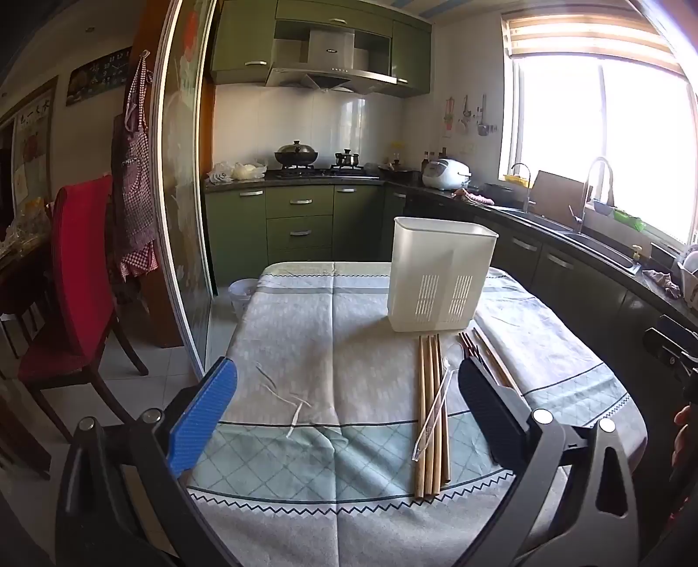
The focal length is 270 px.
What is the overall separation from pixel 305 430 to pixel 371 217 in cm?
187.2

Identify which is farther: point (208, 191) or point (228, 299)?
point (228, 299)

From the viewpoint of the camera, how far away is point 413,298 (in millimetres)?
365

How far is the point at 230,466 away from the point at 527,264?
114.9cm

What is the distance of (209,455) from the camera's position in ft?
0.631

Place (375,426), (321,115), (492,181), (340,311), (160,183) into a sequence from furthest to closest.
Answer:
(321,115), (492,181), (160,183), (340,311), (375,426)

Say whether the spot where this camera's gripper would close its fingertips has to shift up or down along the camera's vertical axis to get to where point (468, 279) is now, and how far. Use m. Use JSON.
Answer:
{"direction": "up", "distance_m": 0.044}

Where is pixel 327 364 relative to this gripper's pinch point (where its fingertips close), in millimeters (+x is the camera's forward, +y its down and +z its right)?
(196, 64, -24)

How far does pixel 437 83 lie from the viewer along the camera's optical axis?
1.731 meters

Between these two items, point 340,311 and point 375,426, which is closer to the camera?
point 375,426

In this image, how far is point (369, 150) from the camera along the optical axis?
2.263 m

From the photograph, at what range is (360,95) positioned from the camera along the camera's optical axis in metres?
1.997

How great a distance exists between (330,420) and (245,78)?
227.6 centimetres

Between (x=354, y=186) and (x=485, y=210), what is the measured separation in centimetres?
99.7

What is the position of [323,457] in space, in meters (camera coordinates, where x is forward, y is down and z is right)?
(0.210, 0.158, -0.021)

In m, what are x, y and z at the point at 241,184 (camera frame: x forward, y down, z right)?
(1.534, -0.645, -0.675)

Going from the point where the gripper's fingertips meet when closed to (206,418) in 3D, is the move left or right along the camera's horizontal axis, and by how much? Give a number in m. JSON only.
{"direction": "left", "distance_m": 0.050}

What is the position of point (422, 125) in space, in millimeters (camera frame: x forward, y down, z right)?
(2031, -1438, 677)

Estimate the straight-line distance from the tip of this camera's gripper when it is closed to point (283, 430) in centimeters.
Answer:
16.3

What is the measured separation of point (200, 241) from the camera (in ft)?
4.873

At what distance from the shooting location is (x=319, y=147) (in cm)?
209.8

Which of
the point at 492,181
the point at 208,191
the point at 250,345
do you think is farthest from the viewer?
the point at 492,181

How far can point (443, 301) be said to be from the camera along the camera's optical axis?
37.0 centimetres

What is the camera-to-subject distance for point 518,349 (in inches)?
13.83

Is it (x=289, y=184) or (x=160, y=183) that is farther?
(x=289, y=184)

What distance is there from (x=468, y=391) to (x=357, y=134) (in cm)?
250.8

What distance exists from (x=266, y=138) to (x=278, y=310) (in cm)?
201.4
